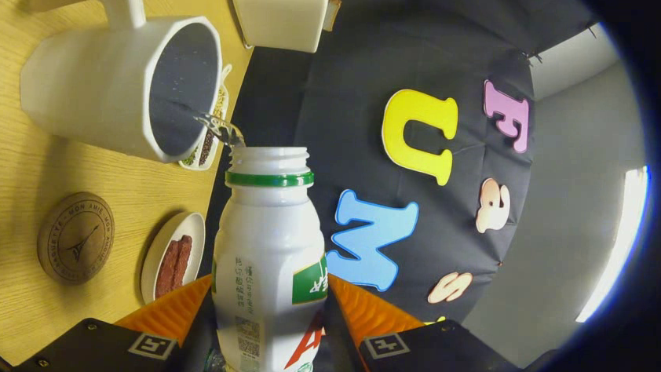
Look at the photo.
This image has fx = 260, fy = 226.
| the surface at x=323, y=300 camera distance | 11 centimetres |
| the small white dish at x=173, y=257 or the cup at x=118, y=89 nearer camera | the cup |
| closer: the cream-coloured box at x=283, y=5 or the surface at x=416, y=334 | the surface at x=416, y=334 |
